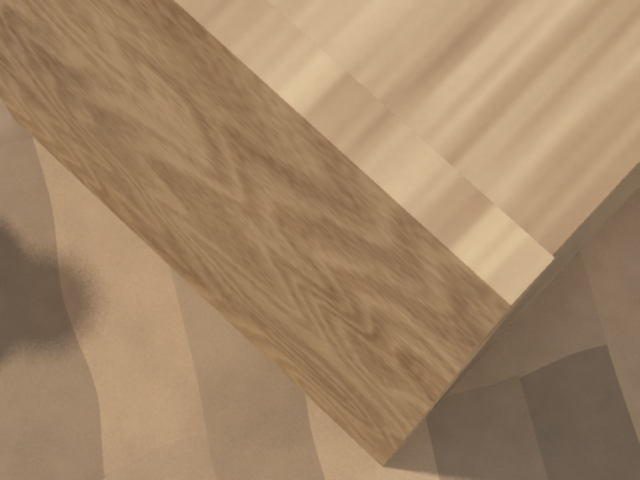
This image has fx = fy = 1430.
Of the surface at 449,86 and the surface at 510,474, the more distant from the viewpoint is the surface at 510,474.
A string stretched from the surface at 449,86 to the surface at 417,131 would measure 8 mm.
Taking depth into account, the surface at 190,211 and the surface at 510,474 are 189 mm apart.
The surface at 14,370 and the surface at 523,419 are 177 mm apart.
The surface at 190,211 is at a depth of 354 mm.
